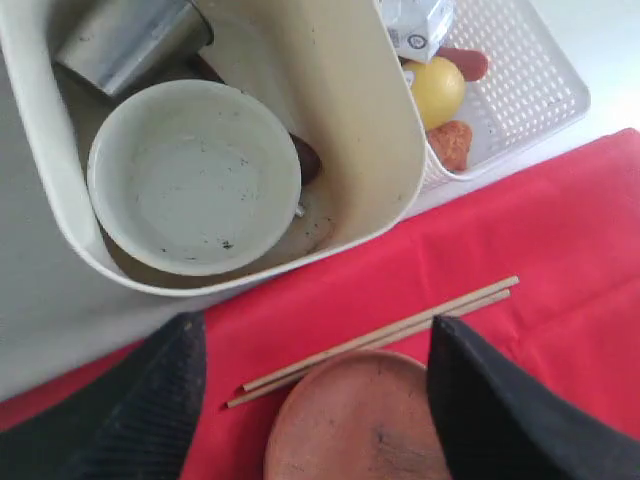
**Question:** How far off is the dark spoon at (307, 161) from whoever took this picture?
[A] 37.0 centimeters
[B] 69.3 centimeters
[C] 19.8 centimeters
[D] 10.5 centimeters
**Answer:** A

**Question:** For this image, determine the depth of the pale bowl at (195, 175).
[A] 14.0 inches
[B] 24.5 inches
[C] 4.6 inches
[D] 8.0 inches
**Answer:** A

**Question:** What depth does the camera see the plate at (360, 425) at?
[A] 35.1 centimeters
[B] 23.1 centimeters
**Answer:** A

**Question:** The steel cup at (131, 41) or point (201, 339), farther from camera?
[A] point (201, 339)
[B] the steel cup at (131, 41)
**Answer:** B

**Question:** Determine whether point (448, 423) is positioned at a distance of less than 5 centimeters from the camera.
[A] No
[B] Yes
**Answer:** A

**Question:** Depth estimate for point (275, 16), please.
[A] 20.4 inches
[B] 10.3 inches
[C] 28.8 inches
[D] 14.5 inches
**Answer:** D

